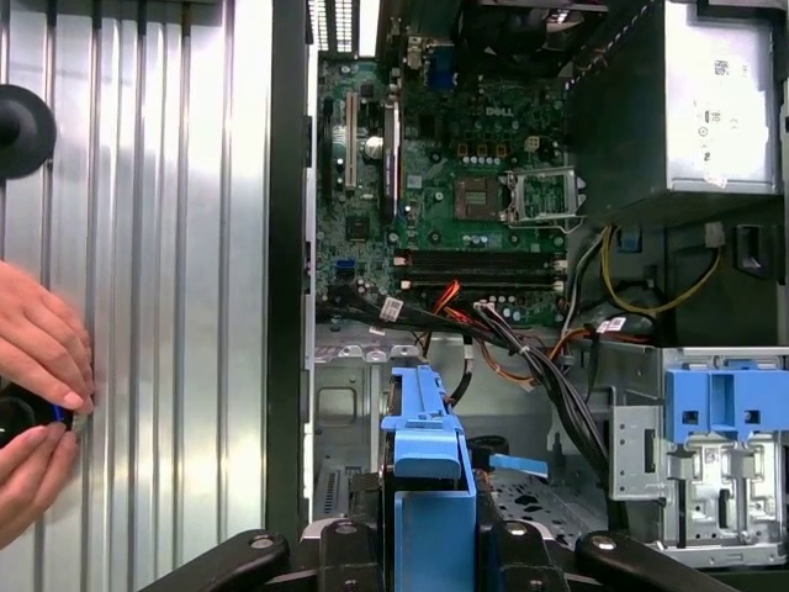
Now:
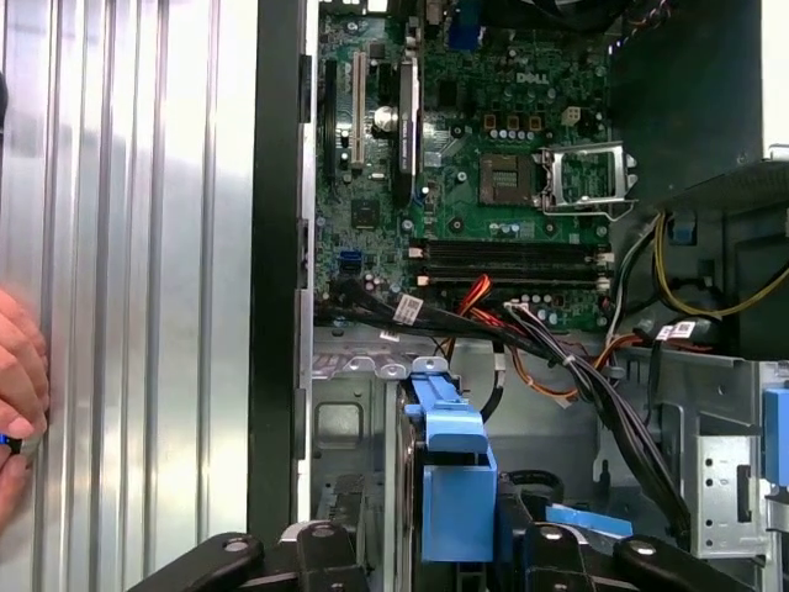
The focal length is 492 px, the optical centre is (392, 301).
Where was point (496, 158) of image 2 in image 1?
[468, 180]
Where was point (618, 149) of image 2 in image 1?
[570, 173]
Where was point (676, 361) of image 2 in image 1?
[609, 350]
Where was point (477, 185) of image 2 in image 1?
[452, 203]
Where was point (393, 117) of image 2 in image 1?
[381, 147]
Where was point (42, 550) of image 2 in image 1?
[89, 511]
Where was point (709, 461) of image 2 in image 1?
[622, 426]
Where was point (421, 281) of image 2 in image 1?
[404, 285]
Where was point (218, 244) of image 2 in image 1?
[234, 254]
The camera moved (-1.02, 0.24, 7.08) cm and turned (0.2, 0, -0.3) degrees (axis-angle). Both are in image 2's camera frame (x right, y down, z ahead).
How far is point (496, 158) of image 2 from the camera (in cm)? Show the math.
In image 1: (468, 180)
Lens distortion: small
With the camera's turn undone = (468, 180) rotated by (-0.2, 0, 0.3) degrees = (469, 182)
Disparity in x = 469 − 496 = -27 px
Pixels from centre = 469 − 392 = 77 px
Depth = (focal length × move right − pixels from centre × move ahead) ÷ disparity = (492 × (-1.02) − 77 × 7.08) ÷ (-27) = (-501.84 − 545.16) ÷ (-27) = -1047 ÷ (-27) = 38.8 cm
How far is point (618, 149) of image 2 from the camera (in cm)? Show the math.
In image 1: (570, 173)
Lens distortion: small
With the camera's turn undone = (570, 173) rotated by (-0.2, 0, 0.3) degrees = (571, 176)
Disparity in x = 571 − 618 = -47 px
Pixels from centre = 571 − 392 = 179 px
Depth = (focal length × move right − pixels from centre × move ahead) ÷ disparity = (492 × (-1.02) − 179 × 7.08) ÷ (-47) = (-501.84 − 1267.32) ÷ (-47) = -1769.16 ÷ (-47) = 37.6 cm
